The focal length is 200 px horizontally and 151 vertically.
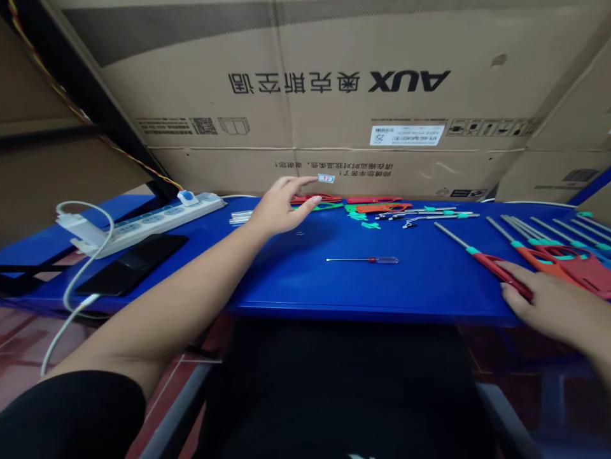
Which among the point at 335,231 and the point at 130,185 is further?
the point at 130,185

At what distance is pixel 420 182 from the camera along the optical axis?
19.50 inches

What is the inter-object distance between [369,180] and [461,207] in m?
0.259

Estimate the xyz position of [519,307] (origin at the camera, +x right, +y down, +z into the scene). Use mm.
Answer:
(283, 137, 239)

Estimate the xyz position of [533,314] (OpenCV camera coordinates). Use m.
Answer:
(0.280, 0.138, 0.221)

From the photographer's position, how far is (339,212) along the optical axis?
49.7 cm

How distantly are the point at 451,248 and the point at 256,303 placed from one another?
374 millimetres

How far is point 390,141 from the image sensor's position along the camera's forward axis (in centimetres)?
41.7

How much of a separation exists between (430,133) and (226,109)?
0.413m

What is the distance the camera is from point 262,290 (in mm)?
349

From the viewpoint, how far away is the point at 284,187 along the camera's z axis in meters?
0.335

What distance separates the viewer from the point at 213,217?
56.6 cm

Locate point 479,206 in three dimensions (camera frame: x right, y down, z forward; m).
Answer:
(0.463, -0.081, 0.492)

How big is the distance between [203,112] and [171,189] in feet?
0.987

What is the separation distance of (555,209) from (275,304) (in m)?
0.741

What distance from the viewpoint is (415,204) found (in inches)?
19.76

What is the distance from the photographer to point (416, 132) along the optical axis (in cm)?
39.4

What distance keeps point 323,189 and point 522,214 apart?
0.508m

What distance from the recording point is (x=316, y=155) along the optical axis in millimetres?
478
